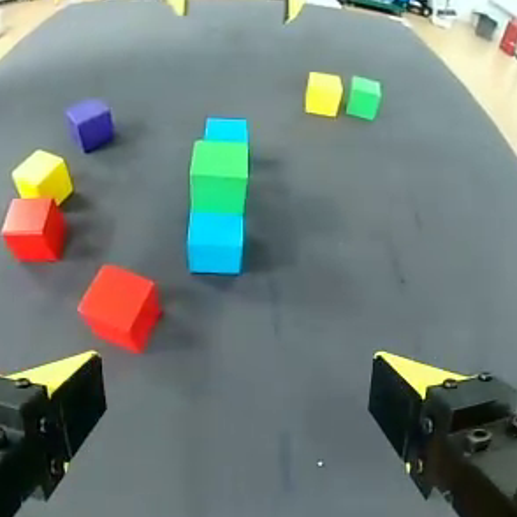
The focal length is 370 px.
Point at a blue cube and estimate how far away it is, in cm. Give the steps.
Position in the image: (213, 233)
Endpoints: (215, 213), (215, 273)
Span in the image = 273 - 213 = 60 px
Actual span: about 3.5 cm
Distance from the camera = focal length * actual span / span in the image = 370 * 3.5 / 60 = 21.6 cm
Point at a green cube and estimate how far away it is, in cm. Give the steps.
Position in the image: (217, 171)
Endpoints: (219, 143), (219, 213)
Span in the image = 213 - 143 = 70 px
Actual span: about 3.9 cm
Distance from the camera = focal length * actual span / span in the image = 370 * 3.9 / 70 = 20.6 cm
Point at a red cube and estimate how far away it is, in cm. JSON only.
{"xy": [34, 231], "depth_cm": 19.1}
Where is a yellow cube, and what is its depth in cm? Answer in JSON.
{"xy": [41, 174], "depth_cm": 21.9}
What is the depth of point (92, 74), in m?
0.37
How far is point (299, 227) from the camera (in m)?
0.25
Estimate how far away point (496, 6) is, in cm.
337.8
